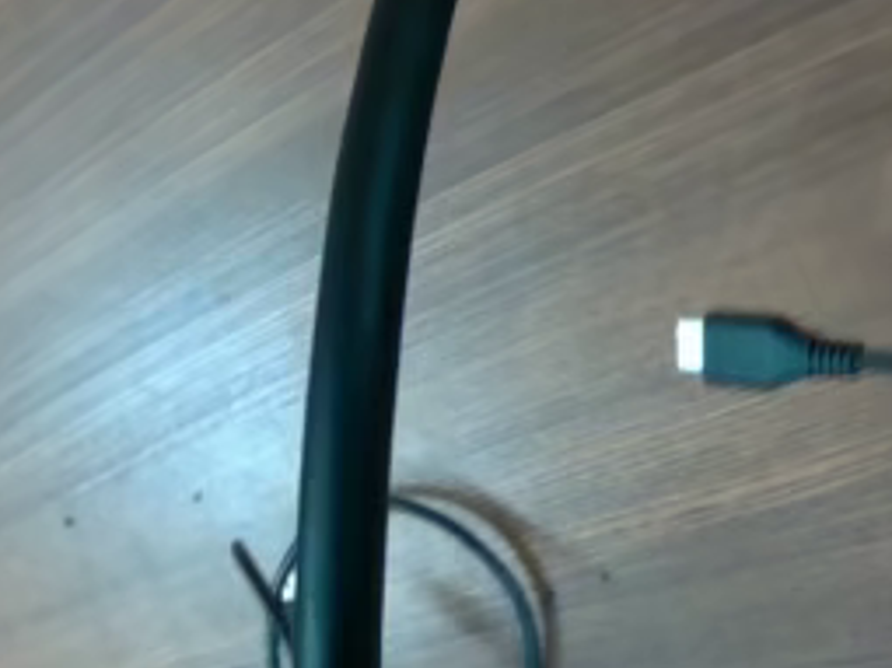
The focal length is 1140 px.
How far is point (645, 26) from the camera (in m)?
0.405
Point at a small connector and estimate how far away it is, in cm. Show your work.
Position in the image: (750, 351)
Endpoints: (676, 351), (862, 351)
Size in pixels = 862 - 676 = 186 px
Actual size: about 6.1 cm
Distance = focal length * actual size / size in pixels = 1140 * 6.1 / 186 = 37.4 cm
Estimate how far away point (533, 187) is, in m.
0.431
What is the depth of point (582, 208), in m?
0.422
